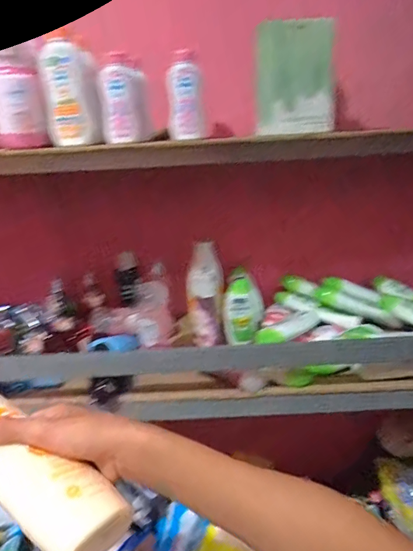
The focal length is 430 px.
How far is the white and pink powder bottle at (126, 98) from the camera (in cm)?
63.9
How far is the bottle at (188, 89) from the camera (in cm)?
63.8
